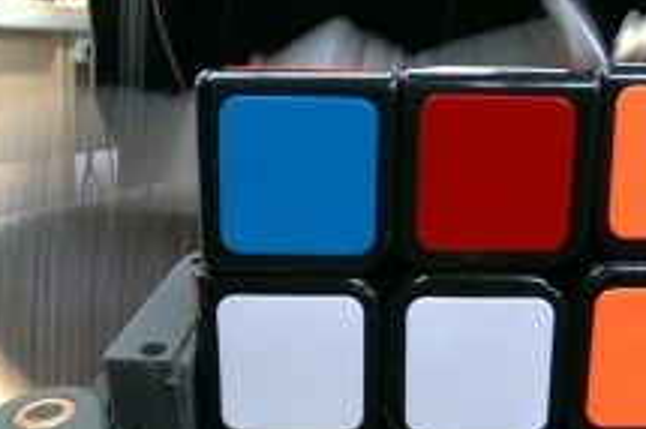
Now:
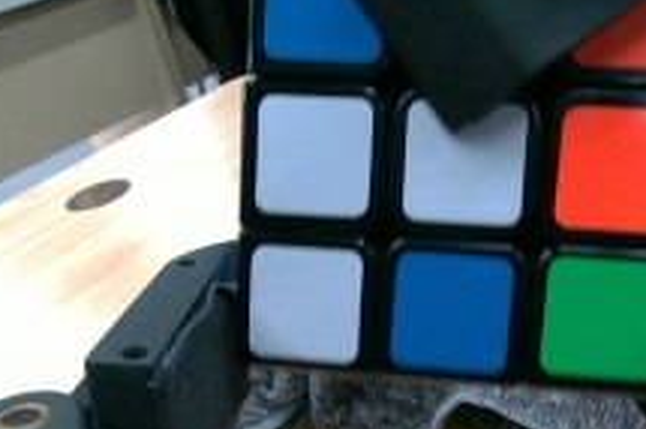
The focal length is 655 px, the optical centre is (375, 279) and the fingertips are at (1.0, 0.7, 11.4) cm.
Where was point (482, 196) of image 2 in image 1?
[499, 402]
